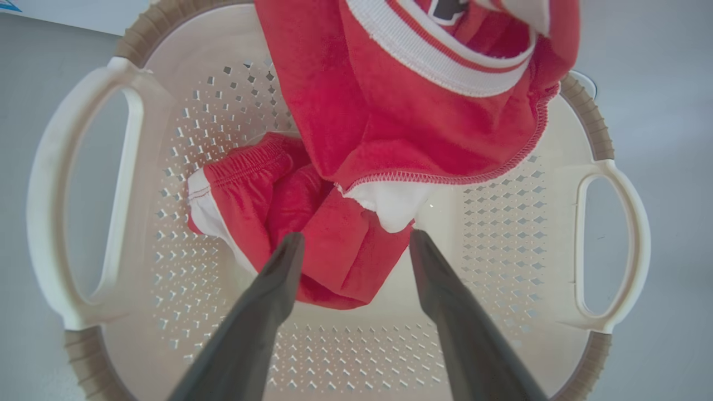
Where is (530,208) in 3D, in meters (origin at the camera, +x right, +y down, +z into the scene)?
(0.120, -0.004, 0.185)

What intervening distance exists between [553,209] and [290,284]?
0.563ft

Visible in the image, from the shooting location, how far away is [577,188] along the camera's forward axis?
0.520 feet

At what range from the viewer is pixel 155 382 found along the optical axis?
126 millimetres

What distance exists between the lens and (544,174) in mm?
177

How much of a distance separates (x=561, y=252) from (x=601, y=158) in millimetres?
59

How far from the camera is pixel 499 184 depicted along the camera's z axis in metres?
0.206

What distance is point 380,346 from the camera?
0.194 m

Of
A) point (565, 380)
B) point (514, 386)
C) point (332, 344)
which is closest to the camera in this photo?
point (514, 386)

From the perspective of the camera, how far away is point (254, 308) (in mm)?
70

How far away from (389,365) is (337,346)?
38 mm

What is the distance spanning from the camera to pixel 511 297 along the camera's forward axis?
18.3 cm

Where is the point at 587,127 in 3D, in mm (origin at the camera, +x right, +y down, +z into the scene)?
(132, -50, 150)

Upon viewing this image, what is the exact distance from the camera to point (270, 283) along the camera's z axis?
78 mm

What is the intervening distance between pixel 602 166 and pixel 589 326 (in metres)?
0.087

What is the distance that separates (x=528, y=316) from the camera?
171mm

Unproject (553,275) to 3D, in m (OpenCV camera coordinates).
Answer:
(0.123, 0.037, 0.166)

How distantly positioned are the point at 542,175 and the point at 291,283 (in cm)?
17.8

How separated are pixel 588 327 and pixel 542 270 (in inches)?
1.61

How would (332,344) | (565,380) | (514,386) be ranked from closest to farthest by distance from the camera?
(514,386)
(565,380)
(332,344)

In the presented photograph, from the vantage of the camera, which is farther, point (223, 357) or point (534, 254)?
point (534, 254)

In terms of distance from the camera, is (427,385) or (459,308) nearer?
(459,308)
